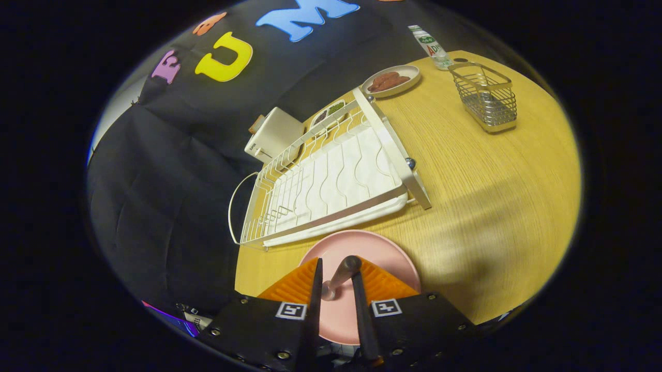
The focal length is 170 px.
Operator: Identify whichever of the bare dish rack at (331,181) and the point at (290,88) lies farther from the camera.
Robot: The point at (290,88).
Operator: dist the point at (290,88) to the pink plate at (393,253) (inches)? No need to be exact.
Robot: 29 in.
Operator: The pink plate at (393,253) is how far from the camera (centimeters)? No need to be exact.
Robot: 18 cm.
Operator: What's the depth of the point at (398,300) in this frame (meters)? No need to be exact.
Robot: 0.07 m.
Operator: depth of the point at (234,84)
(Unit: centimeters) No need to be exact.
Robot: 49 cm.
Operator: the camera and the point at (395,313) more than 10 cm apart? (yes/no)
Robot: No.
